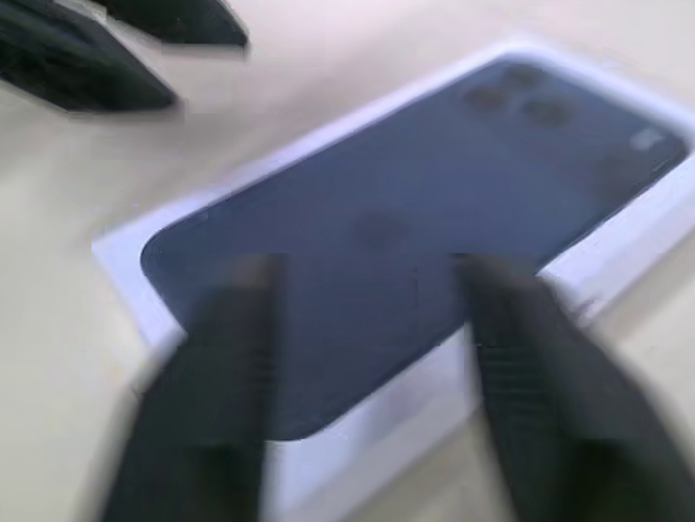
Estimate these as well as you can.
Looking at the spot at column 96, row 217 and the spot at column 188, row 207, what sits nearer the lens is the spot at column 188, row 207.
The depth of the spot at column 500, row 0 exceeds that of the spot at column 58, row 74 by 13.9 cm.
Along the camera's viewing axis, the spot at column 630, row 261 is 15.6 cm out.
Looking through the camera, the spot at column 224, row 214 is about 15.7 cm away.
